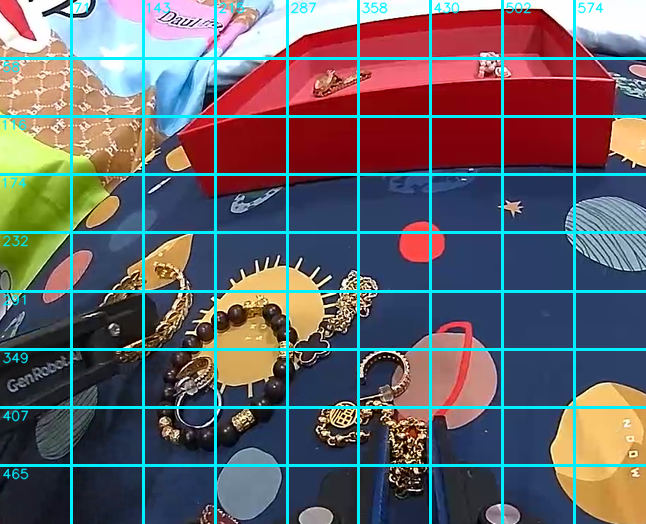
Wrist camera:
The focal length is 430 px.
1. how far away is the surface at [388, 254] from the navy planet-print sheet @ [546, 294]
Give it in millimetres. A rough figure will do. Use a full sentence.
The Euclidean distance from the navy planet-print sheet @ [546, 294] to the surface at [388, 254] measures 68 mm.
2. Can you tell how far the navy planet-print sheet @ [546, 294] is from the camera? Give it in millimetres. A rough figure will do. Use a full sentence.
The estimated depth of the navy planet-print sheet @ [546, 294] from the camera is 143 mm.
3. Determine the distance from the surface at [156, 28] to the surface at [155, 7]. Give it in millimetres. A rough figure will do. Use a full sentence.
As the crow flies, the surface at [156, 28] to the surface at [155, 7] is 62 mm.
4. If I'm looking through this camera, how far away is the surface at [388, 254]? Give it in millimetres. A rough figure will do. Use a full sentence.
From the viewpoint of this photo, the surface at [388, 254] is 183 mm away.
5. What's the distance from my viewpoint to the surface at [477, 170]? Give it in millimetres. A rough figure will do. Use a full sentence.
The depth of the surface at [477, 170] is 210 mm.
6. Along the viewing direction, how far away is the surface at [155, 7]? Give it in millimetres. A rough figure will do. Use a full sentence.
The camera's distance to the surface at [155, 7] comes out to 563 mm.
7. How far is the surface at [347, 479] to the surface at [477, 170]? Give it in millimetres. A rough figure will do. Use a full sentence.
The actual distance between the surface at [347, 479] and the surface at [477, 170] is close to 174 mm.
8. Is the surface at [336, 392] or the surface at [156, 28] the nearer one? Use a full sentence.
Between the surface at [336, 392] and the surface at [156, 28], the one closer to the camera is the surface at [336, 392].
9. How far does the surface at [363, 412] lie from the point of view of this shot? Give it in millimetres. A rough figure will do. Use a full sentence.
The surface at [363, 412] appears at a camera distance of 132 mm.
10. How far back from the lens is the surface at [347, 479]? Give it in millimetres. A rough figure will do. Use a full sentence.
The distance from the camera to the surface at [347, 479] is 86 mm.
